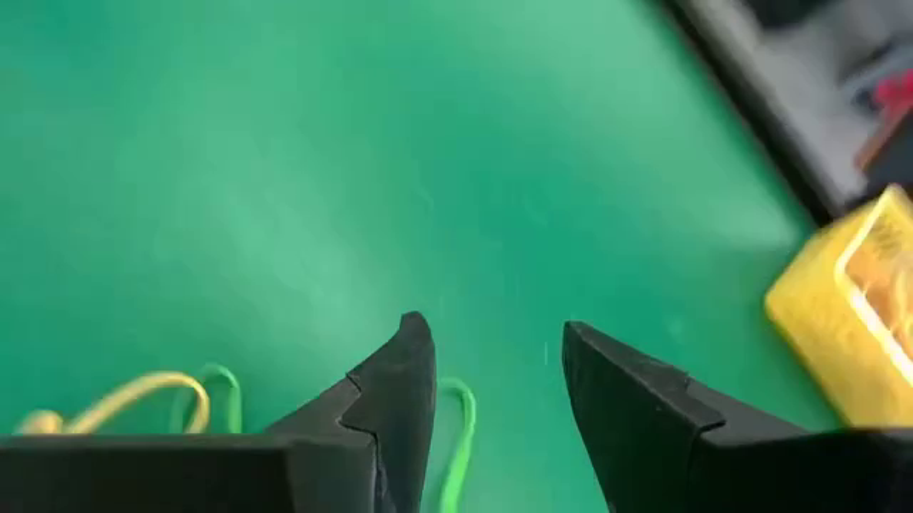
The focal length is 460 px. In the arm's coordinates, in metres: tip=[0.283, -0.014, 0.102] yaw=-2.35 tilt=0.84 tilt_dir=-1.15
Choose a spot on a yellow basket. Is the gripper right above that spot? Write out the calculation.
Yellow basket: pixel (838, 301)
Spot straight below the gripper: (396, 390)
Error right in the image ≈ 0.237 m
Error up in the image ≈ 0.054 m
Image right, in the arm's axes = (cos(yaw), sin(yaw)) = (cos(-2.35), sin(-2.35)) = (-0.703, -0.711)
Image up, in the arm's axes = (-sin(yaw), cos(yaw)) = (0.711, -0.703)
Move = error right × image right + error up × image up = 0.237 × (-0.703, -0.711) + 0.054 × (0.711, -0.703) = (-0.128, -0.206) m
Goal = tip + move = (0.283, -0.014) + (-0.128, -0.206) = (0.155, -0.220) m
Length of the move = √((-0.128)² + (-0.206)²) = 0.243 m
Lined up (within 0.02 m)? 0.243 ≥ 0.02, so no
